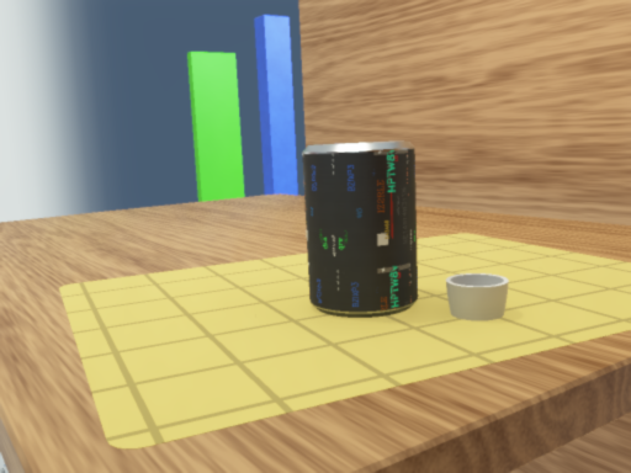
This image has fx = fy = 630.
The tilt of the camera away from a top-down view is 81 deg.
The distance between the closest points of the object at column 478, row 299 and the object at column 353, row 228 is 2.1 centimetres.
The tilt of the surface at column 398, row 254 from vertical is 0 deg.
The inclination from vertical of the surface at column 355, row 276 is 0 deg.
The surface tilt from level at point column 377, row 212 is 90 deg.
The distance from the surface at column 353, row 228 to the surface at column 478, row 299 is 8.7 centimetres.
